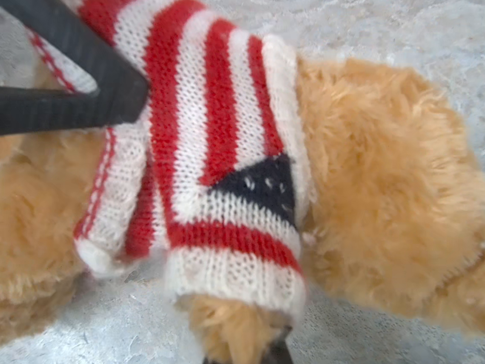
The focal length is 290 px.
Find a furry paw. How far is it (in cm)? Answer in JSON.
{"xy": [236, 325], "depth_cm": 6.8}
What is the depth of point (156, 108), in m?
0.097
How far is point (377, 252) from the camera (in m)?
0.100
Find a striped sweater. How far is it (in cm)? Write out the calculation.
Position in the image: (214, 113)
Opposite edges: (104, 149), (299, 121)
Size in the image = √((299 − 104)² + (149 − 121)²) = 197 px
Real size ≈ 7.0 cm
Distance from the camera = focal length × real size / size in the image = 290 × 7.0 / 197 = 10.3 cm
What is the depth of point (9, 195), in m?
0.112
